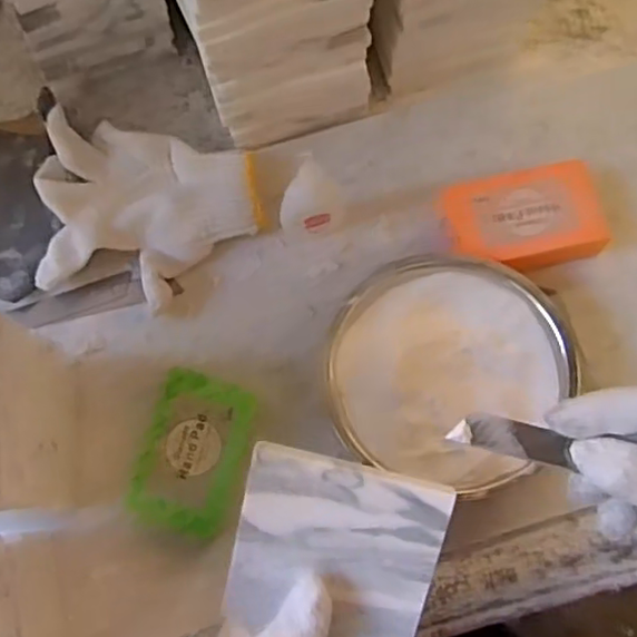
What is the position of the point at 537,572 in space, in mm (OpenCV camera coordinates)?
(137, 162, 439)

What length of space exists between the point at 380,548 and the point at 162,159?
0.310 m

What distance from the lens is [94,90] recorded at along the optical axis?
1.833 ft

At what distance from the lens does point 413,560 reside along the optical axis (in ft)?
1.138

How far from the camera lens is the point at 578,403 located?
337 millimetres

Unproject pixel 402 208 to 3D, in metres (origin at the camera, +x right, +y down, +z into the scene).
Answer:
(0.058, -0.074, 0.500)

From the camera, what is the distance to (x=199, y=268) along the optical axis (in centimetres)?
49.3

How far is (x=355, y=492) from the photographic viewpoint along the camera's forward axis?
0.343 m

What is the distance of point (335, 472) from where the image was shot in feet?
1.122

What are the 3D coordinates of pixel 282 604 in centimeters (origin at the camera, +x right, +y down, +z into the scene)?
(-1.9, 15.0, 35.9)

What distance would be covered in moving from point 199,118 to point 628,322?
34.2 centimetres

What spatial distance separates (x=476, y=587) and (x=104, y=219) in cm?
33.9

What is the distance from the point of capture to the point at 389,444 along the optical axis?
0.426 m

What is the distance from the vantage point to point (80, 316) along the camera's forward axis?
1.638 feet

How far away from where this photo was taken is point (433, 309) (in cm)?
44.4

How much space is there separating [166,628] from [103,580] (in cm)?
5.0

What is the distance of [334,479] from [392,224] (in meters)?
0.214

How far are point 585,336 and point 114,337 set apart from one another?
0.315 meters
